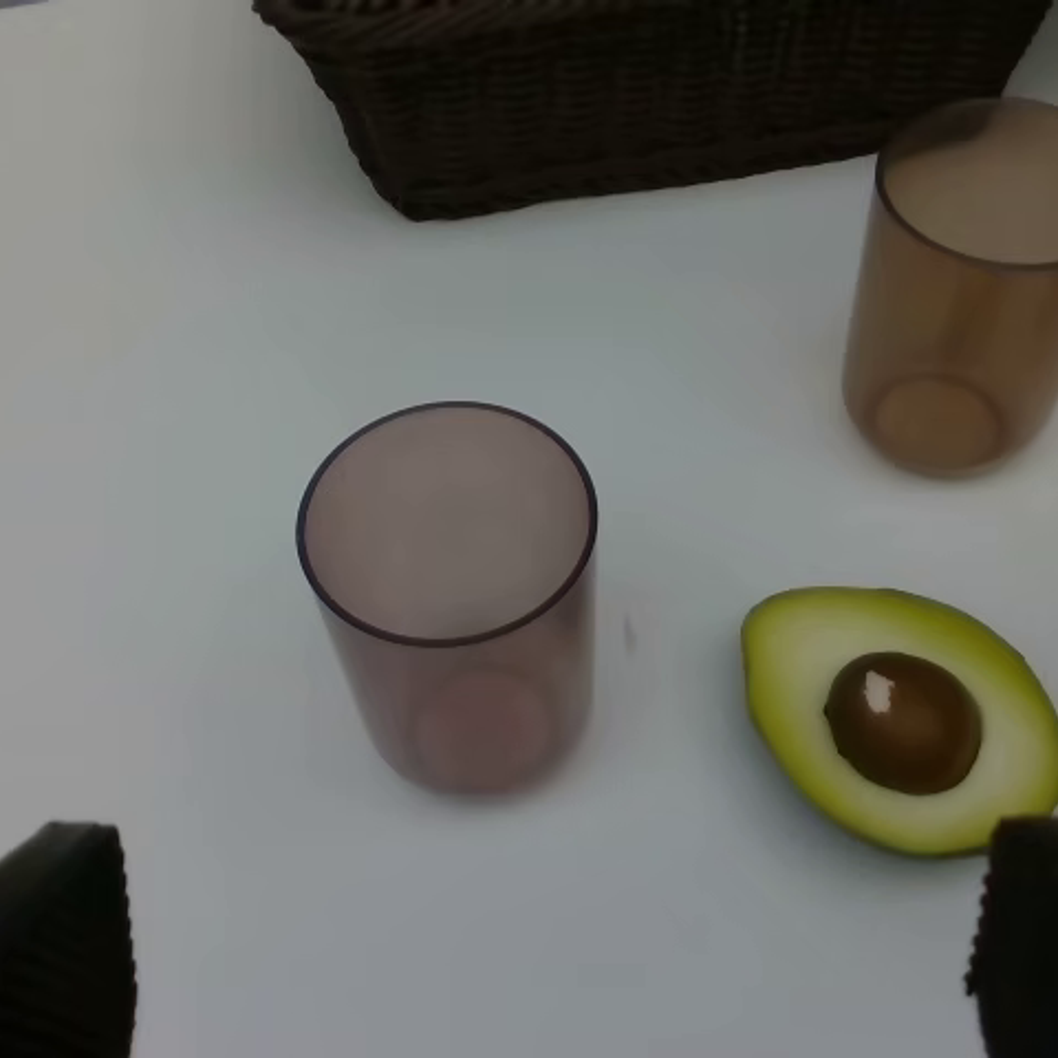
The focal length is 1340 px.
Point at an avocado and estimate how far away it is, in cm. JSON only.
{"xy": [907, 717], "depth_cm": 34.0}
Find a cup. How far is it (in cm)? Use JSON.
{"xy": [446, 596], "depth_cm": 39.5}
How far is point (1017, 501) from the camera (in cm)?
43.2
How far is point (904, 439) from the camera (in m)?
0.425
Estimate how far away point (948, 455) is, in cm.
42.3
